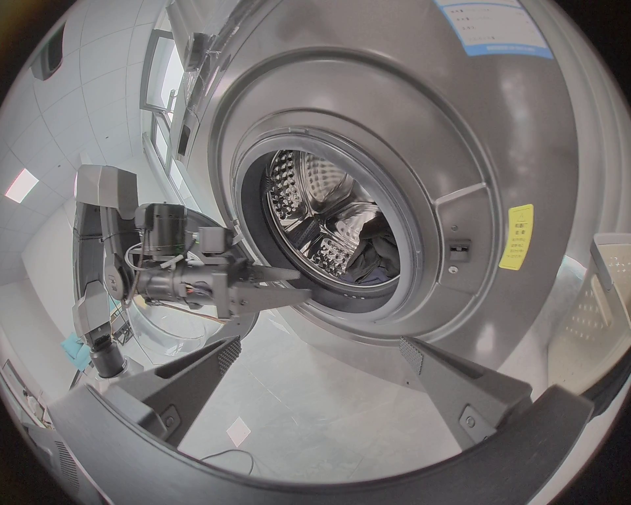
Input: What's the distance from my viewpoint to the spot at [404, 289]? [cm]
Output: 17.8 centimetres
Input: Looking from the camera, how much further away is the spot at [391, 262] than the spot at [243, 106]? [cm]
Output: 15.9 centimetres
Input: From the camera's point of view, which is nearer: the spot at [201, 158] or the spot at [280, 394]?
Output: the spot at [201, 158]
Input: Give me the depth of the spot at [428, 243]. [cm]
Output: 13.5 centimetres
Input: How much is the distance from the spot at [391, 262] to the spot at [280, 394]? [cm]
Output: 57.6 centimetres
